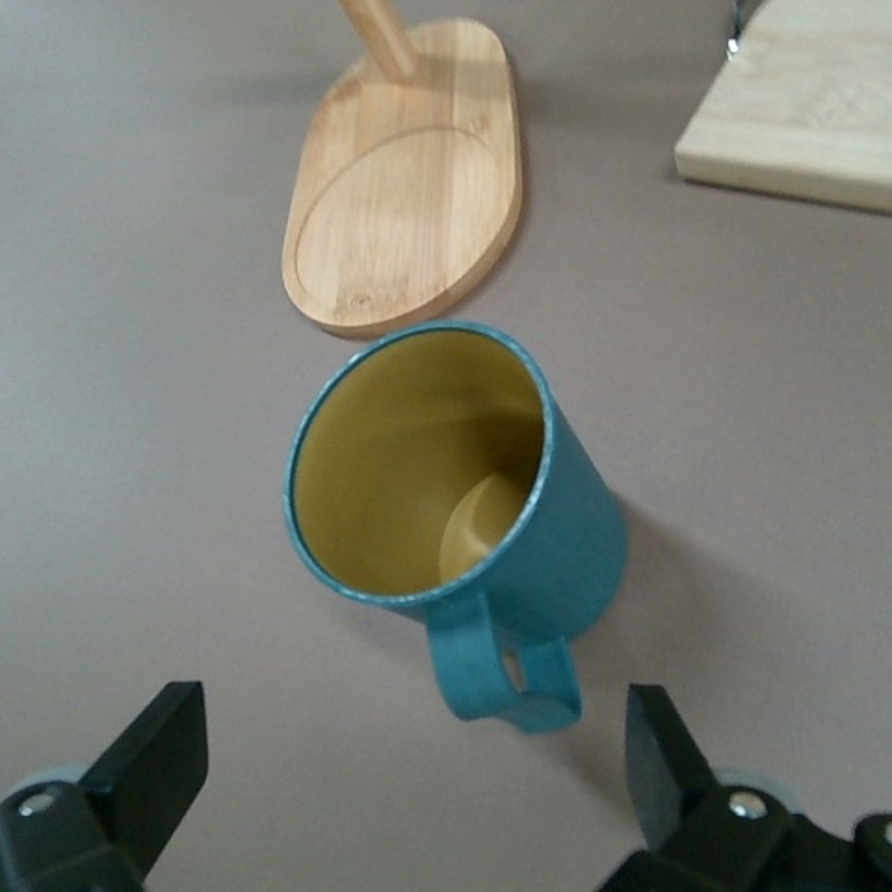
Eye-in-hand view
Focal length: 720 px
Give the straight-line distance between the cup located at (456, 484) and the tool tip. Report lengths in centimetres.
about 11.8 centimetres
